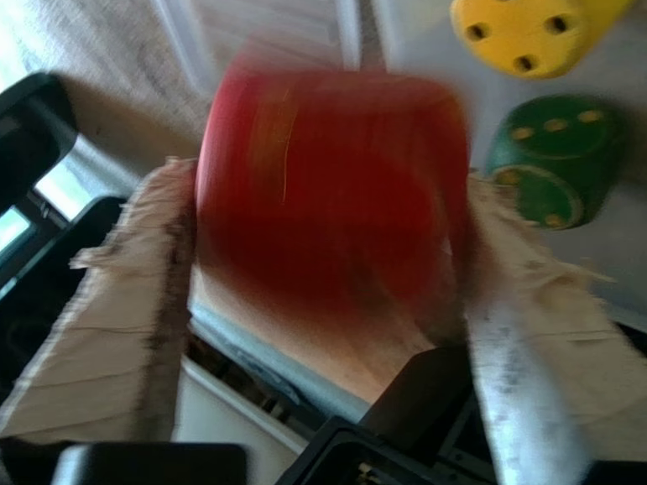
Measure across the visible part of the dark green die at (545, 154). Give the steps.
True size ~ 5.5 cm
Edges: (496, 136), (614, 180)
Size in the image = sqrt((614 - 496)**2 + (180 - 136)**2) = 126 px
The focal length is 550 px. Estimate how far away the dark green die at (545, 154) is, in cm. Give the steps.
Distance = focal length * true size / size in the image = 550 * 5.5 / 126 = 24.0 cm
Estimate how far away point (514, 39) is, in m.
0.207
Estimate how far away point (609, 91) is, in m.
0.250
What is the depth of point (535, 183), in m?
0.253
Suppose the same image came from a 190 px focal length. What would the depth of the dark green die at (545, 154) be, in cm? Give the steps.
Distance = focal length * true size / size in the image = 190 * 5.5 / 126 = 8.3 cm
